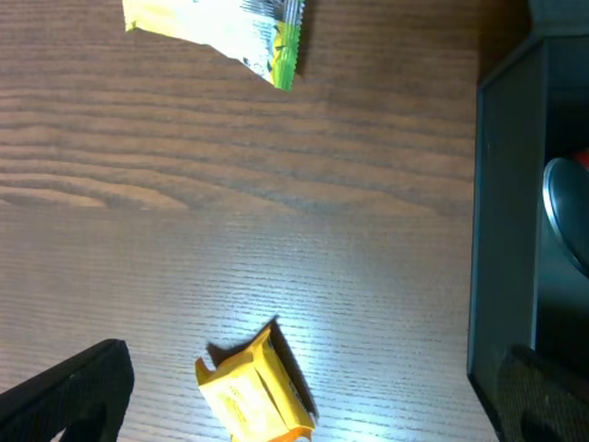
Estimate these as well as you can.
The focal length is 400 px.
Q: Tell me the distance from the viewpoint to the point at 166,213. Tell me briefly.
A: The camera sees the point at 166,213 at a depth of 27.3 cm.
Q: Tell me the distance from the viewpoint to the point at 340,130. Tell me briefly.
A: The camera sees the point at 340,130 at a depth of 24.8 cm.
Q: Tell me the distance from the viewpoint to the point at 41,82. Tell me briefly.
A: The camera sees the point at 41,82 at a depth of 28.0 cm.
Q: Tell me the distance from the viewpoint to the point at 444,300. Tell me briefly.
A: The camera sees the point at 444,300 at a depth of 24.7 cm.
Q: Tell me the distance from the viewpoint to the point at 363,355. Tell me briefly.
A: The camera sees the point at 363,355 at a depth of 25.9 cm.
